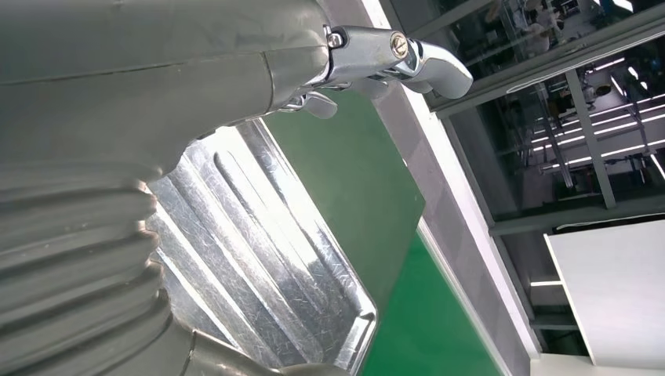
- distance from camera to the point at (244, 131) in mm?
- Around 338 millimeters
